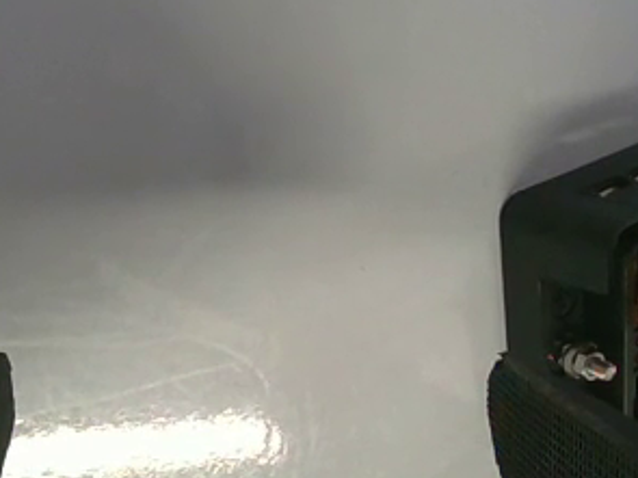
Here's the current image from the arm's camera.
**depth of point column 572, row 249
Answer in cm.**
19.6 centimetres.

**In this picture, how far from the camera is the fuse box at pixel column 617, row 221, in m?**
0.189 metres.

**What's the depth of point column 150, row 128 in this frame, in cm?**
15.6 centimetres.

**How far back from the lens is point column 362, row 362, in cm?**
20.1 centimetres.

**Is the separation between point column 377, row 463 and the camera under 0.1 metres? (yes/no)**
No.

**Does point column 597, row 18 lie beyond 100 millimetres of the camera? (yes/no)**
Yes.

